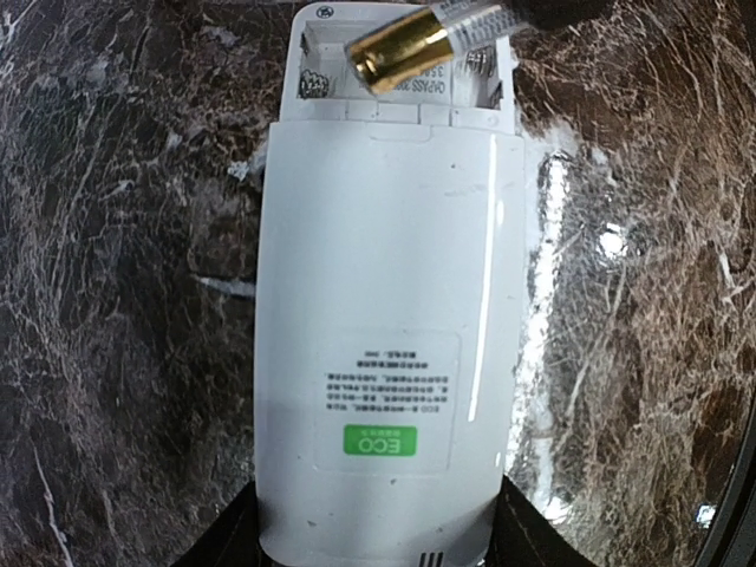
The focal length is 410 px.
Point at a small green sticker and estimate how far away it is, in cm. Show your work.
Location: (363, 440)
Endpoints: (344, 440), (416, 442)
Size in the image = sqrt((416 - 344)^2 + (442 - 440)^2) = 72 px
Real size: about 1.5 cm
Depth = focal length * real size / size in the image = 410 * 1.5 / 72 = 8.5 cm
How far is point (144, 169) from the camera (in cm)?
10.4
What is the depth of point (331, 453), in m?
0.079
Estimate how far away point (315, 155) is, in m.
0.079
